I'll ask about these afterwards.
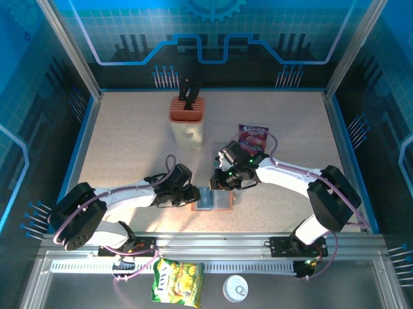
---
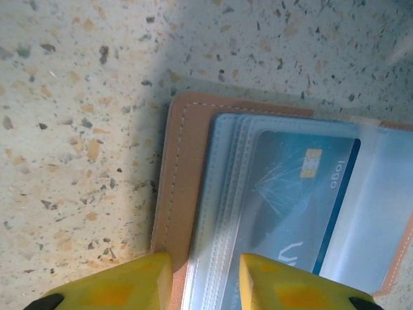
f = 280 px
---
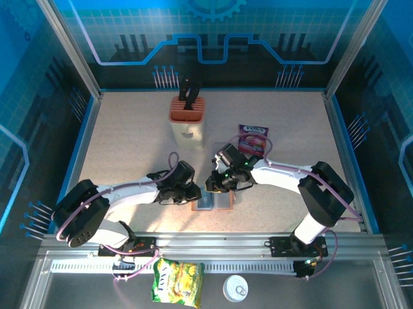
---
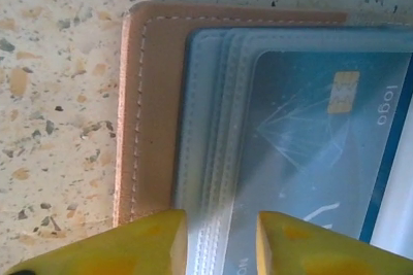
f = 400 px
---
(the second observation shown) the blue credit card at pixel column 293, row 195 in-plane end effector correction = 3.2 cm to the right / 1.8 cm up
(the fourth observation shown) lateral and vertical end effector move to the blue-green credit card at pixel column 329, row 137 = 2.7 cm to the right / 1.5 cm up
